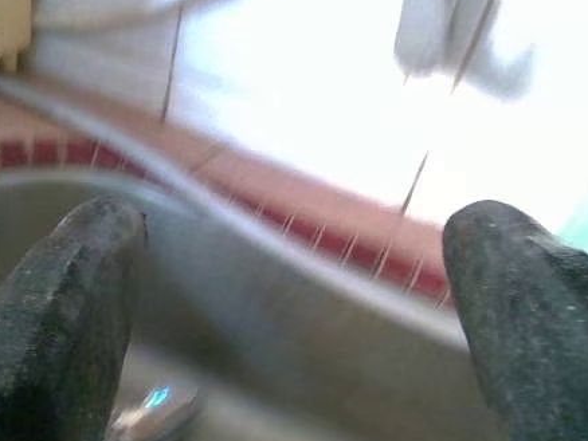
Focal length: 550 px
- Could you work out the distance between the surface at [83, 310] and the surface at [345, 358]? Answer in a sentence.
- A straight line from the surface at [83, 310] to the surface at [345, 358] would be 10.6 inches long.
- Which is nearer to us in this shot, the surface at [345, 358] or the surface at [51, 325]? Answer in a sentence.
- Of the surface at [345, 358] and the surface at [51, 325], the camera is closer to the surface at [51, 325].
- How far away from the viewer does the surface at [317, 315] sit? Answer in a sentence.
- The z-distance from the camera to the surface at [317, 315] is 12.4 inches.
